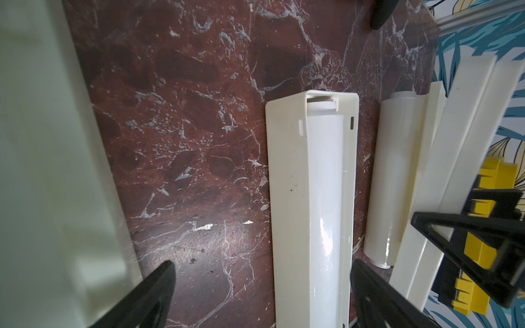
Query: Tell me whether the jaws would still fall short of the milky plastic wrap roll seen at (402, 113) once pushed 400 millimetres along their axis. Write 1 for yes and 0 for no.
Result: 0
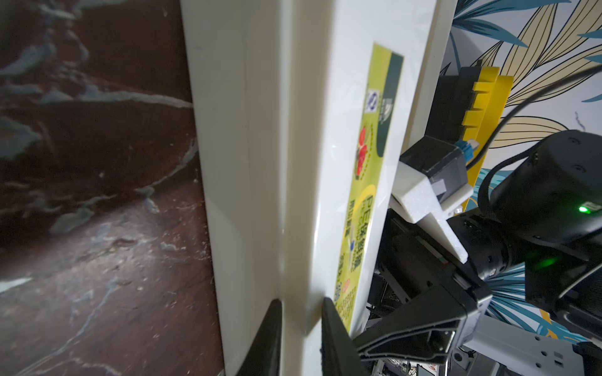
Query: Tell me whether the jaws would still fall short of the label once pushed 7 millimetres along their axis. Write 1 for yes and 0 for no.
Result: 1
